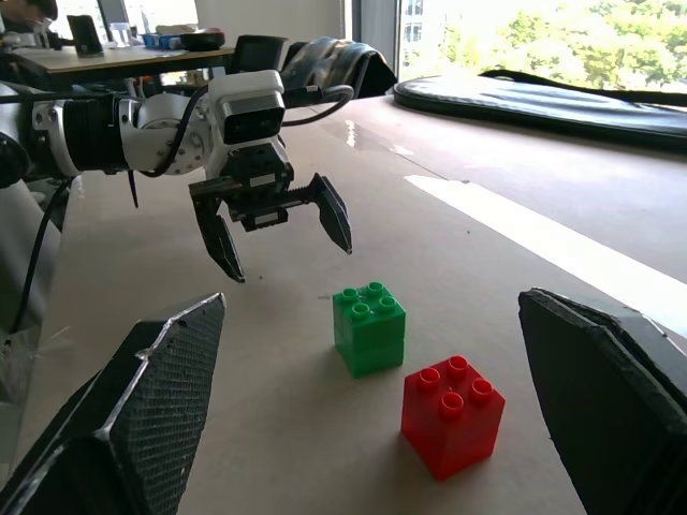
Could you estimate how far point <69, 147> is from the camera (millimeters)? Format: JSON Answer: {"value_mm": 335}
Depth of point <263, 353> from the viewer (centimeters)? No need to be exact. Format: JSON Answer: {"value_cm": 26}
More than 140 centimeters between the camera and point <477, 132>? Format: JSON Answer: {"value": false}
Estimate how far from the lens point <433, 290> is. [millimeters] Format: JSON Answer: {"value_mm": 303}
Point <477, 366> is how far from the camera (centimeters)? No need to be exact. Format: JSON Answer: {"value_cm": 24}
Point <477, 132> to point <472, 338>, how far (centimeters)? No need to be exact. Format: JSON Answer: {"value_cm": 47}
